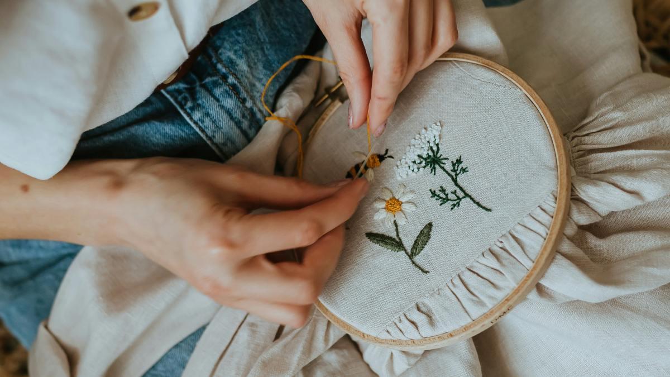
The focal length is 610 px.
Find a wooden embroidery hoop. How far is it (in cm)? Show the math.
Pixel: (541, 256)
Opposite edges: (432, 348), (545, 104)
Size in pixels = √((545 − 432)² + (348 − 104)²) = 269 px
Physical size ≈ 16.0 cm
Distance from the camera = focal length × physical size / size in pixels = 610 × 16.0 / 269 = 36.3 cm
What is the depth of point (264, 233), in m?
0.342
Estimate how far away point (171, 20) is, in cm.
36.1
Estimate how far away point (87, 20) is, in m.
0.336
